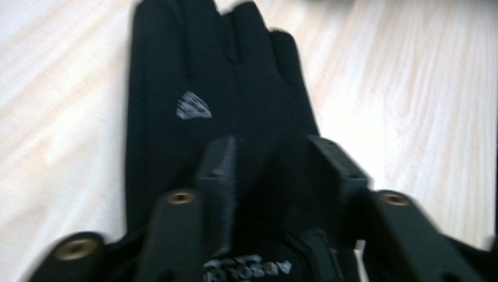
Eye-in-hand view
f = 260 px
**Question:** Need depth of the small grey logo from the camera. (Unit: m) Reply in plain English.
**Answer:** 0.143 meters or so.

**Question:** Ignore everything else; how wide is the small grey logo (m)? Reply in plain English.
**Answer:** Close to 0.016 meters.

